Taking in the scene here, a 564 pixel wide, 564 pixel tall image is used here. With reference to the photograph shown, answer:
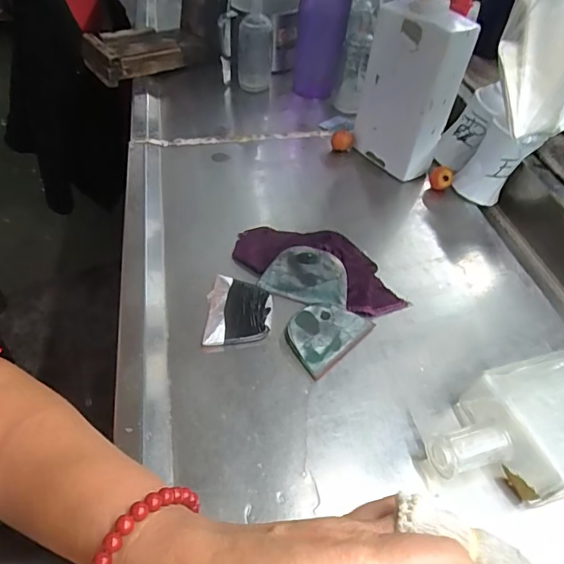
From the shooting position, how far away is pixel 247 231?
1.678 ft

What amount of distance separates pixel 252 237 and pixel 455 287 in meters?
0.218

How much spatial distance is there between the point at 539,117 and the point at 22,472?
439 millimetres

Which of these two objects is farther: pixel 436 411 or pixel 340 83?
pixel 340 83

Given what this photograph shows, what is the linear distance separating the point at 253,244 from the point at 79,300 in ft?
2.807

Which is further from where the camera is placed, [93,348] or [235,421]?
[93,348]

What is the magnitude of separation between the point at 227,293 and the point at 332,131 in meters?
0.359

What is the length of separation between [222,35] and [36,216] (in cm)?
102.0

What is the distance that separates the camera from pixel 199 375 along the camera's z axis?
37.8cm

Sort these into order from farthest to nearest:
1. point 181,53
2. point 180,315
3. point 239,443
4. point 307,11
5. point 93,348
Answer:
1. point 93,348
2. point 181,53
3. point 307,11
4. point 180,315
5. point 239,443

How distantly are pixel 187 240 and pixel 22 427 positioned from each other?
0.310 metres

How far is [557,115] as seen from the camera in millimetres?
398

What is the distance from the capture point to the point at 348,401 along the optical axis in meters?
0.374

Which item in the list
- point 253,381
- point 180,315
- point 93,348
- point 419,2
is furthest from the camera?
point 93,348

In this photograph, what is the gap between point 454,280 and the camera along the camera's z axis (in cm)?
49.1

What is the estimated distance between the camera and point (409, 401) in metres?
0.383

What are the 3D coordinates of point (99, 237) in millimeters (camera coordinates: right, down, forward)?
(-598, -144, 1427)

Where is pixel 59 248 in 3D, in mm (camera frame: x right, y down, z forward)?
(-751, -109, 1458)

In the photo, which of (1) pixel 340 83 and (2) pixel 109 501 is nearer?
(2) pixel 109 501

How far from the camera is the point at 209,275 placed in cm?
46.8

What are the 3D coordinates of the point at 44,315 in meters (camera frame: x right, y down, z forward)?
(-0.643, 0.090, 1.151)

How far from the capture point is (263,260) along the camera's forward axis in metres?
0.474

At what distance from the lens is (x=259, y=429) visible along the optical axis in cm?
34.5
